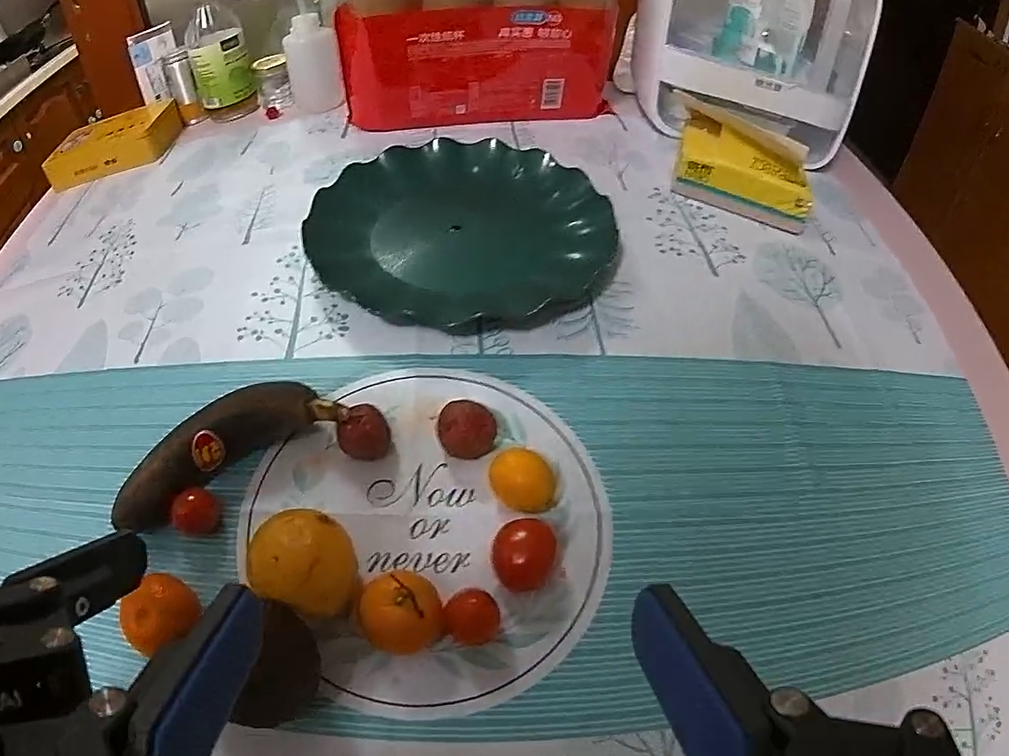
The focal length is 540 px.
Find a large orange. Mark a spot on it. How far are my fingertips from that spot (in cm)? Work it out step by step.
Where the fingertips would meet: at (451, 590), depth ≈ 12.9 cm
Large orange: at (398, 609), depth ≈ 23.0 cm
Forward = object depth - fingertip depth = 23.0 - 12.9 = 10.1 cm
Right of the fingertips ≈ -2.3 cm
Down from the fingertips ≈ 3.7 cm
Total distance = √(forward² + right² + down²) = √(10.1² + (-2.3)² + 3.7²) = 11.0 cm
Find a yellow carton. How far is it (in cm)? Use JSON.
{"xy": [122, 142], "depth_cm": 49.7}
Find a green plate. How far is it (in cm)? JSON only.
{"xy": [442, 234], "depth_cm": 39.9}
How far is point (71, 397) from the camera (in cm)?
34.2
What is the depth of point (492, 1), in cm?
39.2
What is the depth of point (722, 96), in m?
0.423
